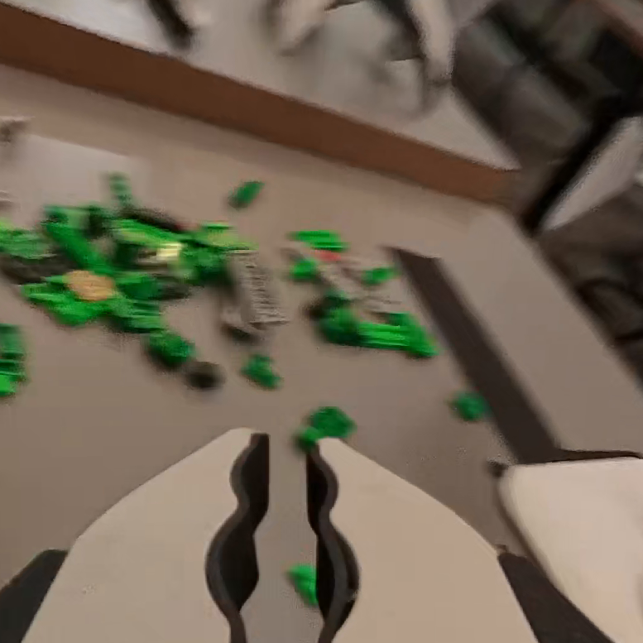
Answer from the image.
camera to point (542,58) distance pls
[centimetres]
About 501.6 cm.
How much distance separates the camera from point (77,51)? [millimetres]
About 421 mm.
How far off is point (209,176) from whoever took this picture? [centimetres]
About 42.7 cm.
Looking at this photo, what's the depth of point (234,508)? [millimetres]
About 99 mm.
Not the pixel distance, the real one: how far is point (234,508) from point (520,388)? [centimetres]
About 34.8 cm.
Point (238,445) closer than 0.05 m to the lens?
Nope.
